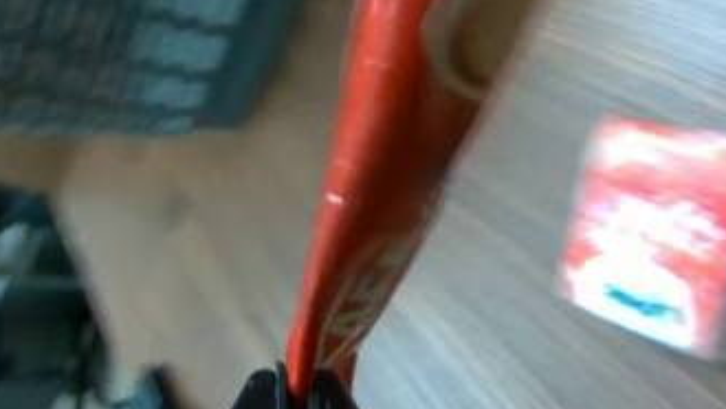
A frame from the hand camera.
pixel <405, 374> observed depth - 38 cm.
camera-to-pixel <291, 91> distance - 50 cm.
less depth (pixel <223, 141> vs pixel <586, 407>) - Pixel <586, 407>.
farther from camera (pixel <641, 141> vs pixel <548, 111>) - Pixel <548, 111>.
